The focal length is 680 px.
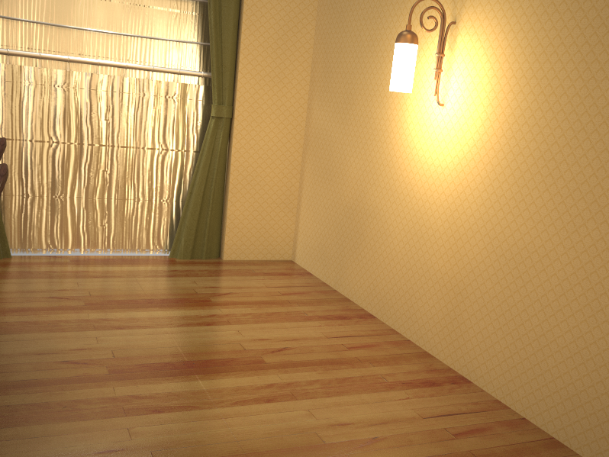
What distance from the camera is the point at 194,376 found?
297cm

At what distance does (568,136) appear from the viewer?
8.92ft

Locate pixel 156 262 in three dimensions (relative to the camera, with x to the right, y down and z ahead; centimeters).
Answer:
(-105, 24, 480)

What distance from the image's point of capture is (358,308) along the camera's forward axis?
4211 mm

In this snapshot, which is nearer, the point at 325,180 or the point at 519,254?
the point at 519,254

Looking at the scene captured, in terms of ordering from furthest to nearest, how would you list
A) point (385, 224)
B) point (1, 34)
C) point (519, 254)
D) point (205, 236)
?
point (205, 236) > point (1, 34) > point (385, 224) > point (519, 254)

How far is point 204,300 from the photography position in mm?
4042

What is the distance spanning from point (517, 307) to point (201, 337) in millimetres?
1558

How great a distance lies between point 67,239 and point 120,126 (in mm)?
871

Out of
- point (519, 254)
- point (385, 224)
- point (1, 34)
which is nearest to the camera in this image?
point (519, 254)

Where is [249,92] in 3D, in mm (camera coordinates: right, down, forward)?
(-389, -969, 4866)

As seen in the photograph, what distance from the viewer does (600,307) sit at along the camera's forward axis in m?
2.55

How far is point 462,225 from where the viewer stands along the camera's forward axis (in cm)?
333

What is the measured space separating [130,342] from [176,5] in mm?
2579

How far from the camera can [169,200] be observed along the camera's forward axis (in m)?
4.98

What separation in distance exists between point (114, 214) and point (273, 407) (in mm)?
2557

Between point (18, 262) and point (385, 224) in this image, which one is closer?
point (385, 224)

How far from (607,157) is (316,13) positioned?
115 inches

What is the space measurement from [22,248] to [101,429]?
2.58 meters

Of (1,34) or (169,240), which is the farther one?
(169,240)

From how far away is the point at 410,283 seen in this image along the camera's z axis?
3.75 m

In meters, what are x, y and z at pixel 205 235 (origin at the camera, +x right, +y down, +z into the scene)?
(-0.73, 0.05, 4.99)

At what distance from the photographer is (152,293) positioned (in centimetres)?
408
